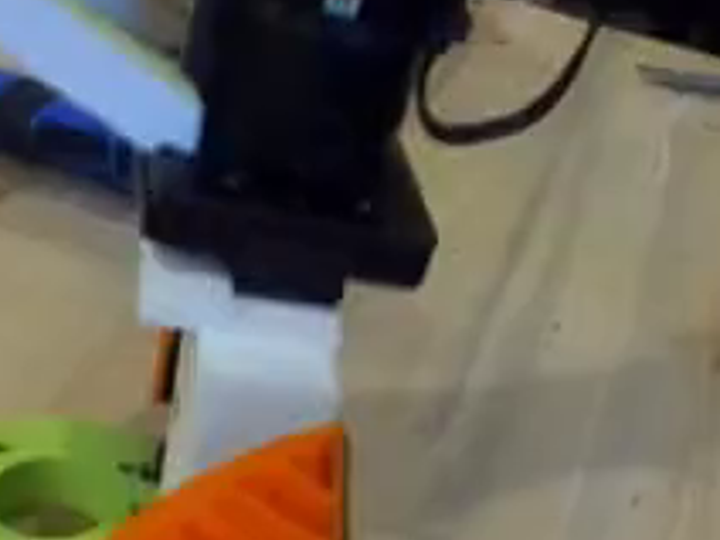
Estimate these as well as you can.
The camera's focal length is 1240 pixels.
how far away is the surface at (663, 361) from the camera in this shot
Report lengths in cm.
55.3 cm.
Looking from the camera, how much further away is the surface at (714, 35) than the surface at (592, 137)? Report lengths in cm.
111.0 cm.
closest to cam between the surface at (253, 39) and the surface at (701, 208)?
The surface at (253, 39).
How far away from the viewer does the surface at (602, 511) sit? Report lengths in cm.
45.0 cm.
